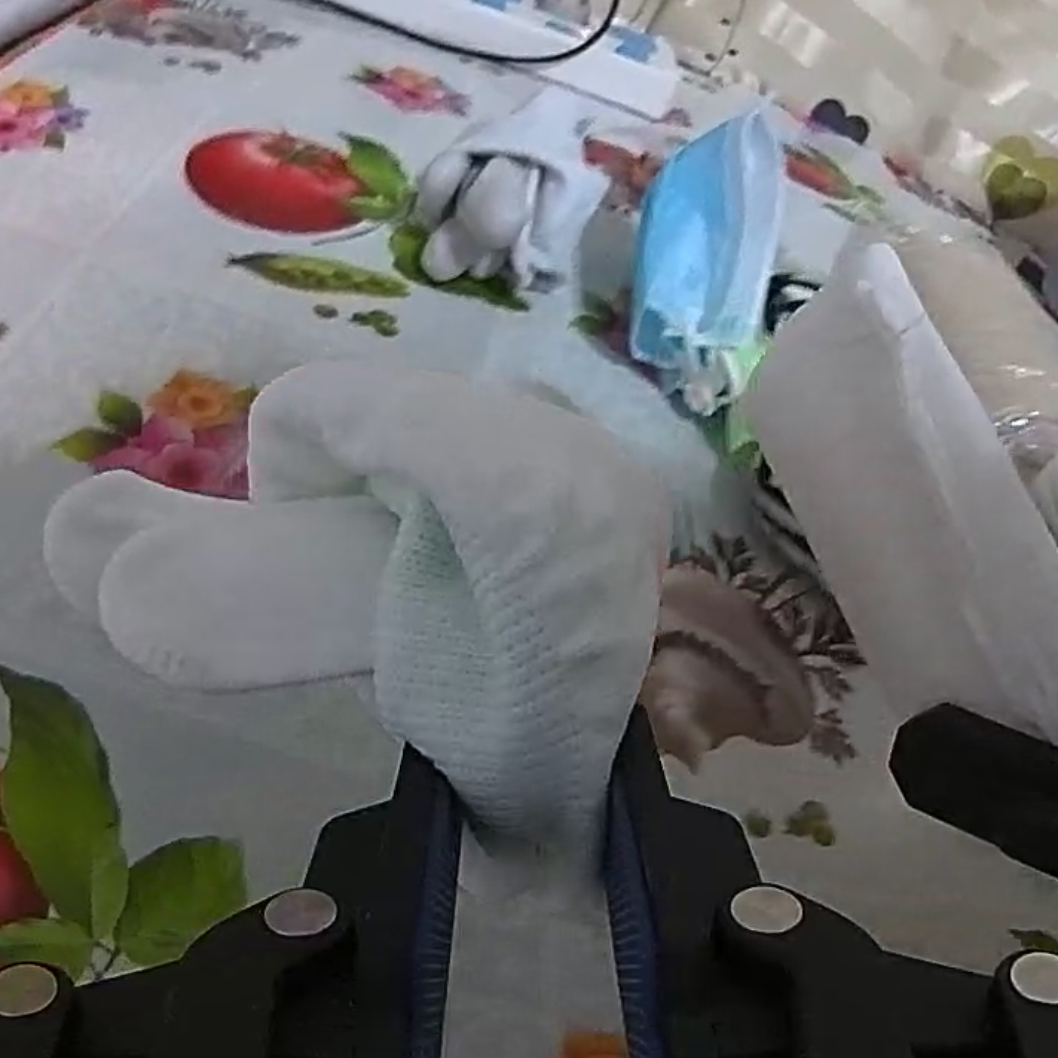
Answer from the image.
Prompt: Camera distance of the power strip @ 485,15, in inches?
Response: 16

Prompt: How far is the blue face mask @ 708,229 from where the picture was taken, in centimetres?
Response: 24

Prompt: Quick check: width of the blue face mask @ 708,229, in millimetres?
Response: 38

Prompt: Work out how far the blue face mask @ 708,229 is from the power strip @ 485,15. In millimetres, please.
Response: 235

